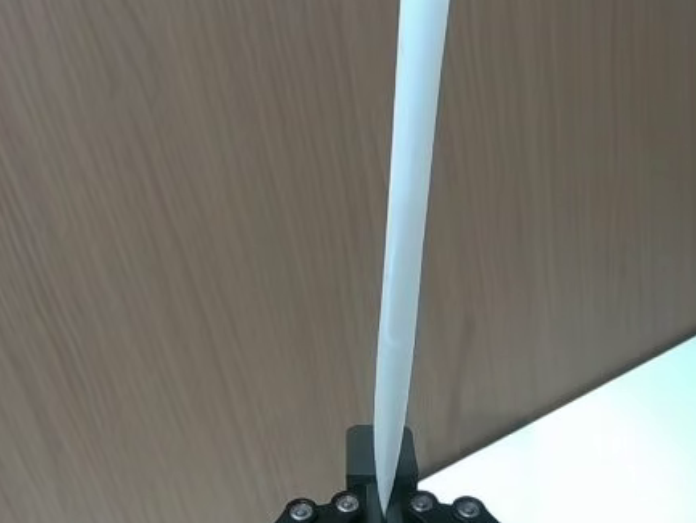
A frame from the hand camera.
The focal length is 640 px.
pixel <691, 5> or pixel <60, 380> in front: Pixel <60, 380>
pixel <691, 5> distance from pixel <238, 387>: 15.8 in
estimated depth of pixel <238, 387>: 13.9 in
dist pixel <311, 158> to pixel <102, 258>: 4.7 in
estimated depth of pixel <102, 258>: 12.0 in
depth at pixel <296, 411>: 14.7 in
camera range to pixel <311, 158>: 13.6 in
